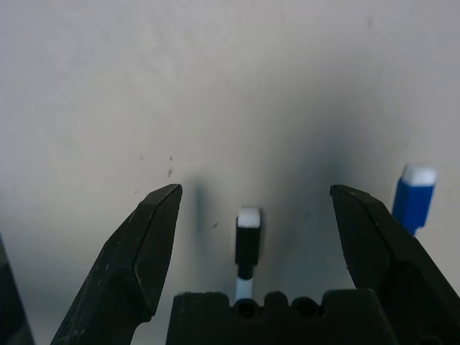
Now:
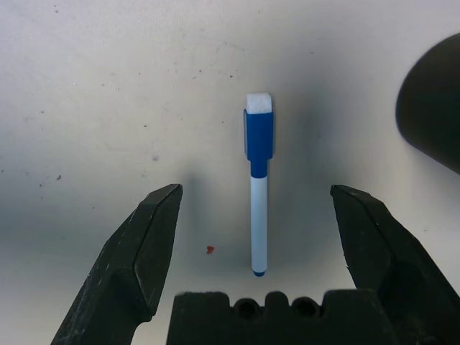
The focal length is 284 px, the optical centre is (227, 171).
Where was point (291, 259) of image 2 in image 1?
hidden
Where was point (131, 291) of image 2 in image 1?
on the gripper
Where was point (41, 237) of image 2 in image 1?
[187, 276]
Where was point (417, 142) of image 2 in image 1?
out of view
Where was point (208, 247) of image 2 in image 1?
hidden
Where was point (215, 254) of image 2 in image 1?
hidden
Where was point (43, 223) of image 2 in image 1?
[194, 263]
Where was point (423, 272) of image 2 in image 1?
on the gripper
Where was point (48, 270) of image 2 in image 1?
hidden
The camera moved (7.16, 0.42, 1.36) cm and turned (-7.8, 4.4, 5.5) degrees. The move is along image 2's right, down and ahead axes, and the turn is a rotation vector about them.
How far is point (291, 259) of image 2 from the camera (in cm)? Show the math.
Same point in image 1: hidden, so can't triangulate
Depth by eye ≈ 17.7 cm
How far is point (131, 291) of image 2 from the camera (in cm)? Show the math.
Same point in image 1: it moves with the camera, so can't triangulate
Depth by eye ≈ 7.8 cm
